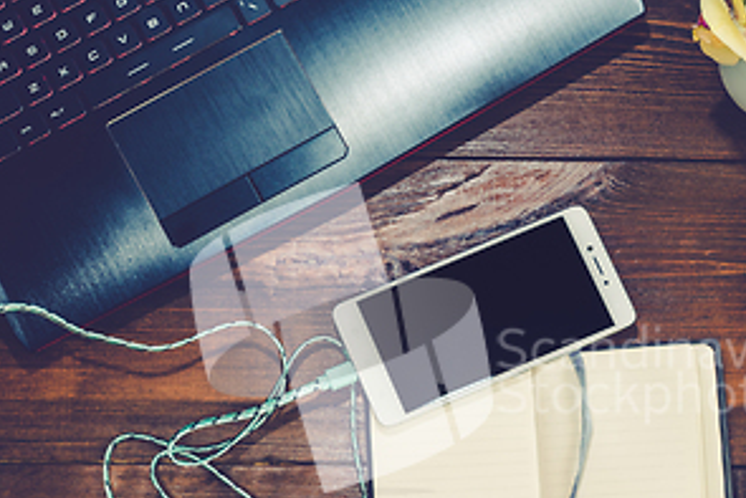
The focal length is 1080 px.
> Camera-to-open notebook range?
60.6 cm.
> How far does the camera sit from the blank notebook page @ [630, 476]?
60.6 cm.
> What's the distance from my viewpoint to the point at [309, 49]?
56.6 cm.
> Compute the norm of the vector from the open notebook @ [522, 486] to the blank notebook page @ [630, 476].
6.1 cm.
